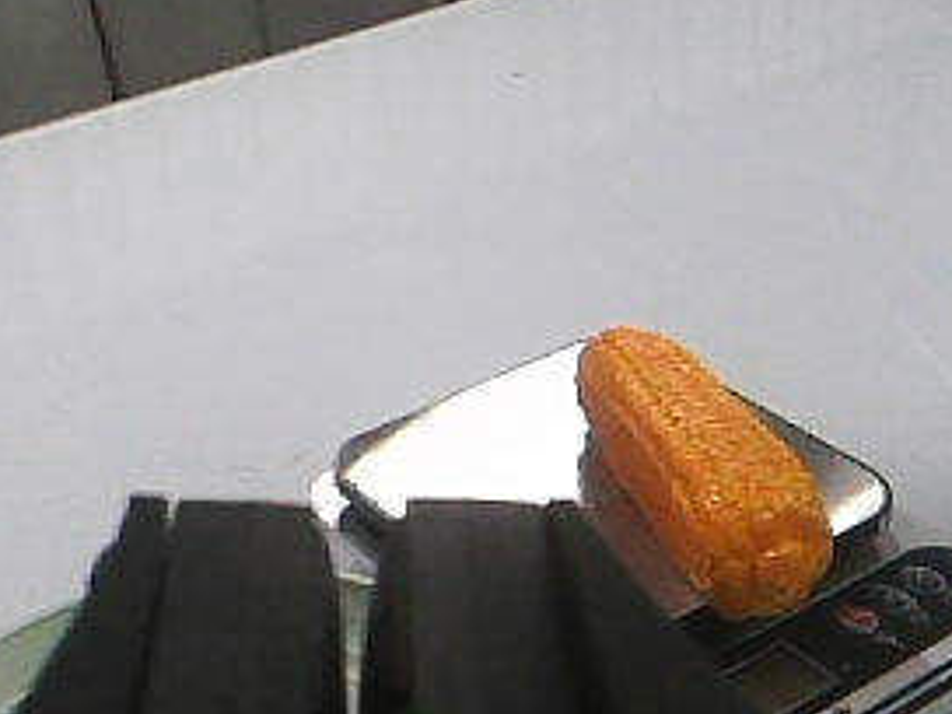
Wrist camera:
the corn est. width (inches) = 1.7
